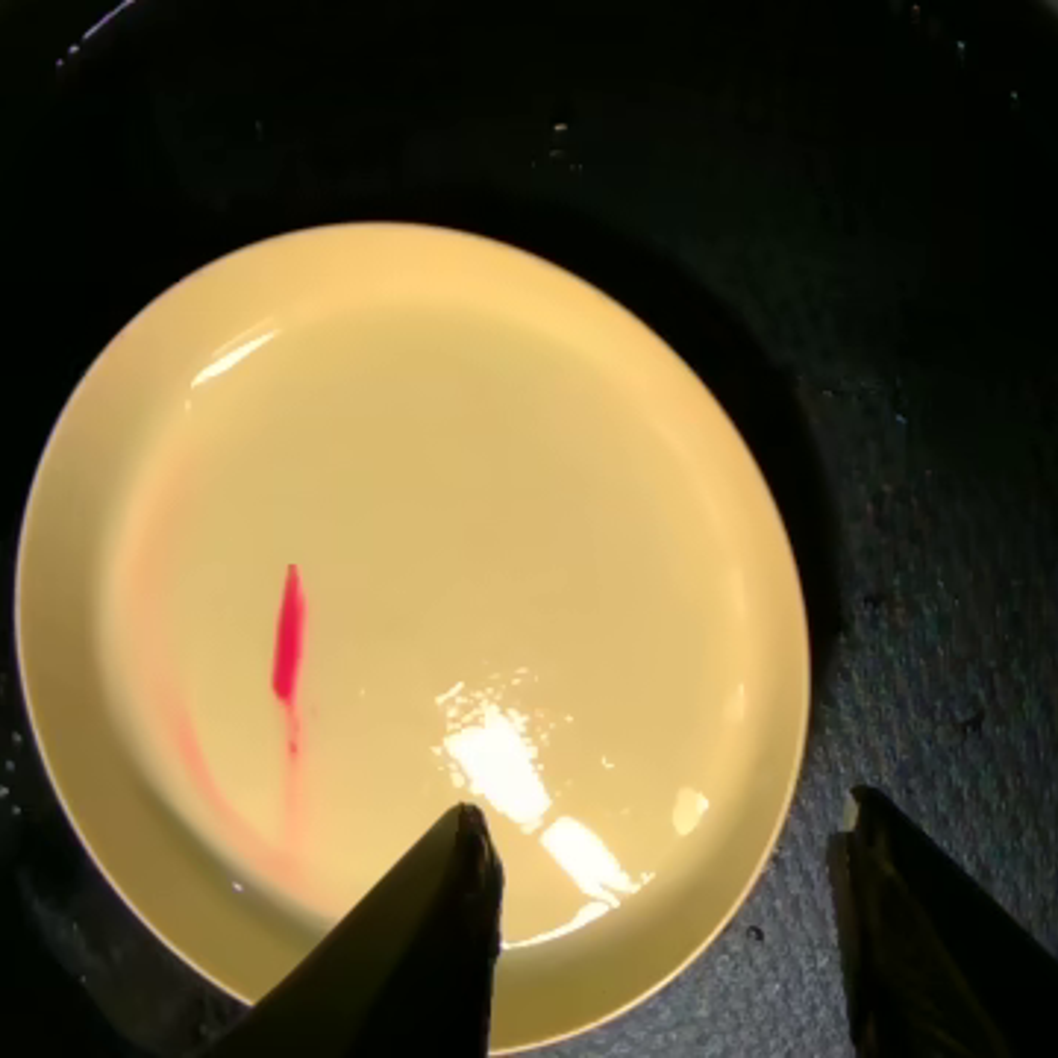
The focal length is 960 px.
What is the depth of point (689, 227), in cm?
19.9
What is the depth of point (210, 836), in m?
0.24
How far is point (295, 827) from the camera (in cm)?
23.2
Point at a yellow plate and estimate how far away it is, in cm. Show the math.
Pixel: (409, 577)
Edges: (22, 546), (807, 710)
Span in pixels = √((807 - 22)² + (710 - 546)²) = 802 px
Real span ≈ 18.4 cm
Distance = focal length × real span / span in pixels = 960 × 18.4 / 802 = 22.0 cm
